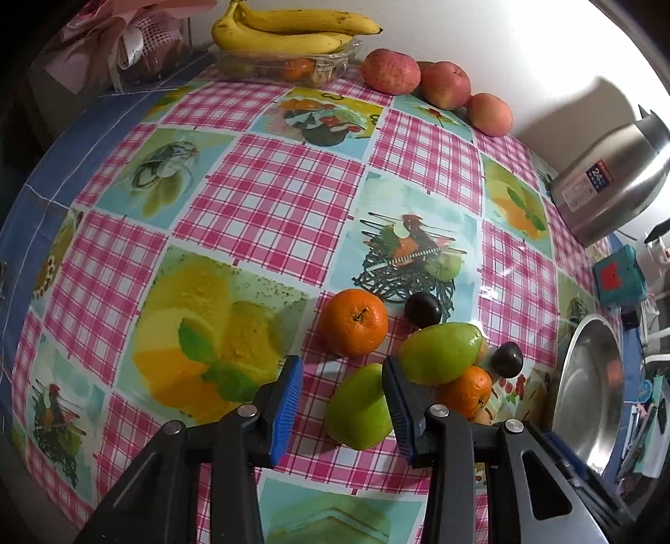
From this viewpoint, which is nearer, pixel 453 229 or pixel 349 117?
pixel 453 229

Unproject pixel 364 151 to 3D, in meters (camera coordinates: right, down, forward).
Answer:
(0.024, -0.136, 0.217)

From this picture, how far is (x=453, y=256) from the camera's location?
0.200 m

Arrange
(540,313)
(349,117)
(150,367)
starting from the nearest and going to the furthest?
(150,367) → (540,313) → (349,117)

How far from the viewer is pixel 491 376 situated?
0.176 metres

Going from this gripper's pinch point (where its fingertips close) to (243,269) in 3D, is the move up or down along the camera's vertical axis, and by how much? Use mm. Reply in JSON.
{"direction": "up", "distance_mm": 52}

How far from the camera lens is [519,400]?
0.572 ft

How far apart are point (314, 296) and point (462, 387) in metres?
0.114

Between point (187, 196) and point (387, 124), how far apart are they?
0.711 ft

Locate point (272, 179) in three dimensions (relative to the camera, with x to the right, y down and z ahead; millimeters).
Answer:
(-56, -96, 193)

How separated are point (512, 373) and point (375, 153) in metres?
0.229

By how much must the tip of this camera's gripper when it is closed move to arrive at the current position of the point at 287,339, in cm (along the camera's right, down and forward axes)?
(-3.3, -0.6, 2.9)

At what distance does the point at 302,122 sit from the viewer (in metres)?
0.217

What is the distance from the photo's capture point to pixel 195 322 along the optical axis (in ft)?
0.497

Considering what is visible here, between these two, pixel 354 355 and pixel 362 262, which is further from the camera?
pixel 362 262

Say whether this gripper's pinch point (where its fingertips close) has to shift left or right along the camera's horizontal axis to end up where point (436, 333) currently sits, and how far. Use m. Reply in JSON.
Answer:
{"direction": "right", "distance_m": 0.057}

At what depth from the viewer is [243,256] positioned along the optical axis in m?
0.169

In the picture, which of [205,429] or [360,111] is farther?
[360,111]

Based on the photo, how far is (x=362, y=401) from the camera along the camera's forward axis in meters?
0.120

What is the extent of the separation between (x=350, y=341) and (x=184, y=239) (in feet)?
0.467

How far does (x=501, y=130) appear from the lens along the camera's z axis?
0.264 meters

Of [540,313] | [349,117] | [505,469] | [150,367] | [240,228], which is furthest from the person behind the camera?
[349,117]

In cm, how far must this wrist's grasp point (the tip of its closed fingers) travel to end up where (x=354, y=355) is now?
1.5

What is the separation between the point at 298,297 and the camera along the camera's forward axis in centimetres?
16.9

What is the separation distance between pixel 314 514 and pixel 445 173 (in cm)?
31.6

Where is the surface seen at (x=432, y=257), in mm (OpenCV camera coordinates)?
(75, -30, 196)

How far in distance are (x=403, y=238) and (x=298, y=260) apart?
85 millimetres
